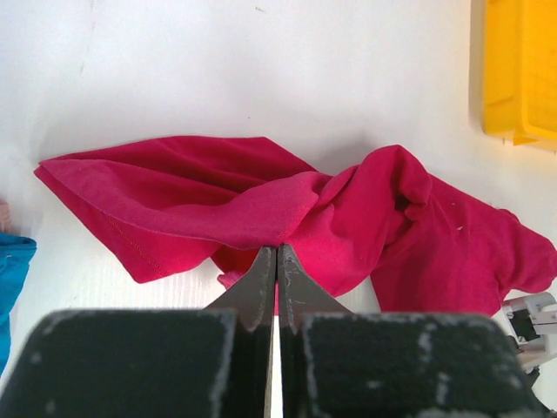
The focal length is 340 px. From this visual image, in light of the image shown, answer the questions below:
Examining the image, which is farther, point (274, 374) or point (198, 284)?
point (198, 284)

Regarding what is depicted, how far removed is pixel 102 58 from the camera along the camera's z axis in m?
0.29

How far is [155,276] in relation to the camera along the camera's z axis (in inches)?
10.70

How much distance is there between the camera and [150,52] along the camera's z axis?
0.31 m

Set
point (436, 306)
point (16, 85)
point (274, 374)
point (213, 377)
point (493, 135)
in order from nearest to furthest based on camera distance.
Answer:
1. point (213, 377)
2. point (274, 374)
3. point (16, 85)
4. point (436, 306)
5. point (493, 135)

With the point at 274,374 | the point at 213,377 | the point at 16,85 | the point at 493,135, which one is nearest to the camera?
the point at 213,377

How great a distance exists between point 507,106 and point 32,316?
0.56m

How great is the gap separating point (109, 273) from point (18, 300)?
64 millimetres

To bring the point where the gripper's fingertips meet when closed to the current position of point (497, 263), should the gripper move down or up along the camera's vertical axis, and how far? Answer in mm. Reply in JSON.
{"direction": "down", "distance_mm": 49}

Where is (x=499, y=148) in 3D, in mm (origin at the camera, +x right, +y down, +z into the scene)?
(313, -84, 483)

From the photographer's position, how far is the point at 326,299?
0.09 meters

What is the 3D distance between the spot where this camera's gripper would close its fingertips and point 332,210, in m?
0.15

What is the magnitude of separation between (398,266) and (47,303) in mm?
331

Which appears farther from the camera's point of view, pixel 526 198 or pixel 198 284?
pixel 526 198

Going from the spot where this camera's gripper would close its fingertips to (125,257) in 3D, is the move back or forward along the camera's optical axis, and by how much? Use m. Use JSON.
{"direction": "forward", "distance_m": 0.118}

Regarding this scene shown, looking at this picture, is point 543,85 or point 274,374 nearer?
point 274,374

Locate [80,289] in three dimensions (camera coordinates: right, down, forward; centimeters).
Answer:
(-16.3, 6.7, 27.6)

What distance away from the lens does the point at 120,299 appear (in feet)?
0.94

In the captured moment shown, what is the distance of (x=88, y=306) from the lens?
277 millimetres

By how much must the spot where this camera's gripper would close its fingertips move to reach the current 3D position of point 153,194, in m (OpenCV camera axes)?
(-0.102, -0.029, 0.131)

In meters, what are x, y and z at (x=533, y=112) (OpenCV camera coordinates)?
(0.382, -0.143, 0.512)

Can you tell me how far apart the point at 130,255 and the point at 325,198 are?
0.541ft

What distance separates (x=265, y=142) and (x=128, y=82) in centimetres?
13.2

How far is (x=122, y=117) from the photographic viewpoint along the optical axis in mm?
294

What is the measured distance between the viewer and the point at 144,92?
30.2cm

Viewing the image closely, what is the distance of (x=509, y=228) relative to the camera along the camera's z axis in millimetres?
425

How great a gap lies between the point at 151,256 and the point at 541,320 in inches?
12.02
